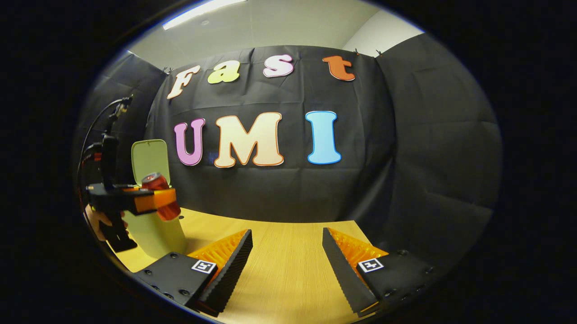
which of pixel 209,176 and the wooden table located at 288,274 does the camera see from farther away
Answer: pixel 209,176
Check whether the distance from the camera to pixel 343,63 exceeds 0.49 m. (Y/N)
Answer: Y
